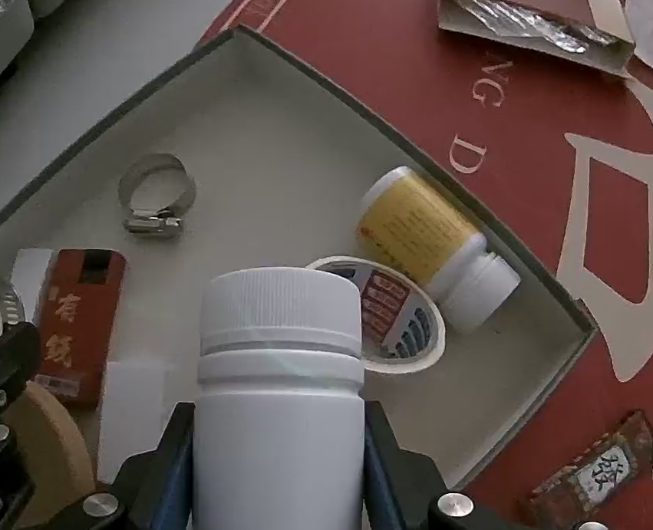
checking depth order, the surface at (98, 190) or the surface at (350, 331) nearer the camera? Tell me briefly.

The surface at (350, 331), by the look of it.

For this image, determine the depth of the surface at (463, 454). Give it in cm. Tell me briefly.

It's 17 cm away.

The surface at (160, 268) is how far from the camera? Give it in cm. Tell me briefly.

Around 20 cm.

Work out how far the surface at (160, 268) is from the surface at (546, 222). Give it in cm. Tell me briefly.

Approximately 18 cm.

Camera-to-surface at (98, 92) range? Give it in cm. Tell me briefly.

I'd say 82 cm.

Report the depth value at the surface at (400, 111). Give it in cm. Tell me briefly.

The camera is 23 cm from the surface at (400, 111).

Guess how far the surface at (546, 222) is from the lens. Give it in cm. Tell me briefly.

About 20 cm.

